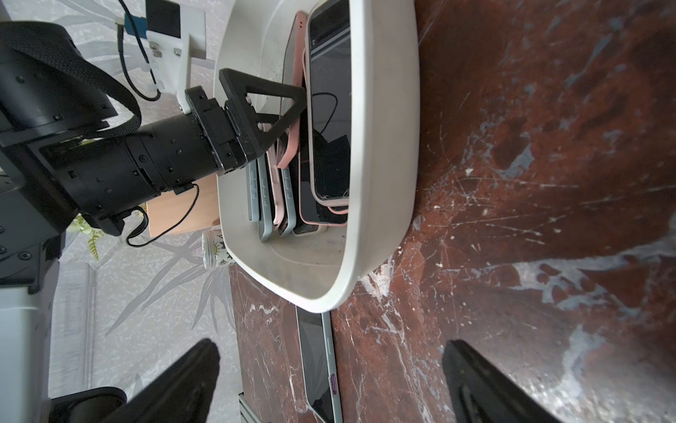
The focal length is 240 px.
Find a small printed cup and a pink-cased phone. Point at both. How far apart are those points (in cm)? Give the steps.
Small printed cup: pixel (217, 257), depth ≈ 52.4 cm
Pink-cased phone: pixel (285, 152), depth ≈ 27.6 cm
Gap across the image ≈ 25.2 cm
Depth gap = 52.4 - 27.6 = 24.8 cm
Straight-line distance = sqrt(gap across the image^2 + depth gap^2) = sqrt(25.2^2 + 24.8^2) = 35.4 cm
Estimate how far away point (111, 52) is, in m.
0.469
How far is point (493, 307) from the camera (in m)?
0.141
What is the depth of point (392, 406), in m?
0.208
